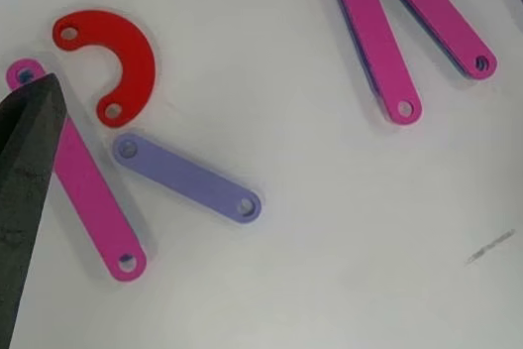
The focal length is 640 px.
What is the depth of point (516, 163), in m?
0.38
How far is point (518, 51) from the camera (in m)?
0.39
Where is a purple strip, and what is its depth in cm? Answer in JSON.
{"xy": [187, 176], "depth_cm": 34.8}
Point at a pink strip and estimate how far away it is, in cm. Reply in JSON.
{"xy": [75, 171], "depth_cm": 33.4}
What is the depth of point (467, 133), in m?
0.38
